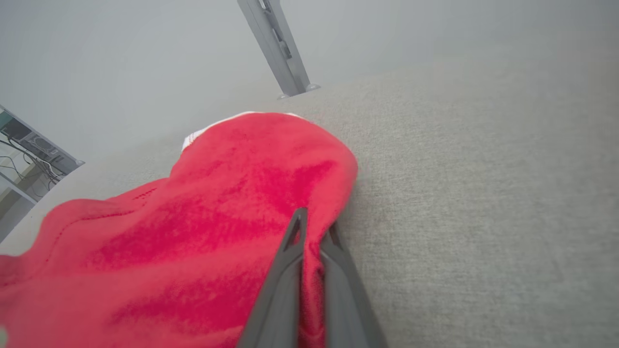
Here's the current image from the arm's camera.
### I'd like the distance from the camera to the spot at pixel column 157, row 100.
65.9 centimetres

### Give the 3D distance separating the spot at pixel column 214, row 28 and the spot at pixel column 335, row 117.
43.5 centimetres

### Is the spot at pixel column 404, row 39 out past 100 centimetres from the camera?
nope

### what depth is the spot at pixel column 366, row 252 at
12.8 centimetres

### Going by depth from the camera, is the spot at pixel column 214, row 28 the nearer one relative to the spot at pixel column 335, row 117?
nope

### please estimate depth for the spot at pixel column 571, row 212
10.4 centimetres

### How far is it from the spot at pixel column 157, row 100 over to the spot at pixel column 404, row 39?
64.4 centimetres

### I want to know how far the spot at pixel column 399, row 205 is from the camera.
14.0 centimetres

